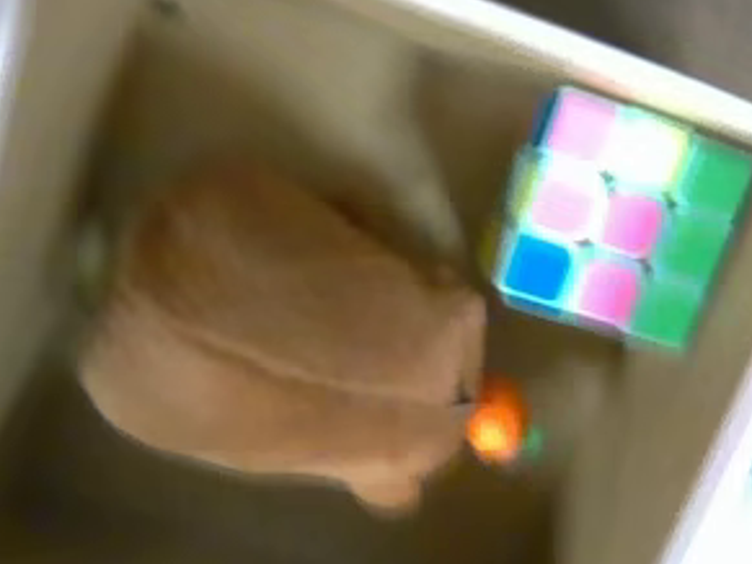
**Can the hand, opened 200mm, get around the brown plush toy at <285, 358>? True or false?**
True

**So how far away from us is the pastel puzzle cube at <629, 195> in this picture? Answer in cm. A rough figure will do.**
23cm

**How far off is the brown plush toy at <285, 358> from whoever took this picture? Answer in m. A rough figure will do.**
0.21m

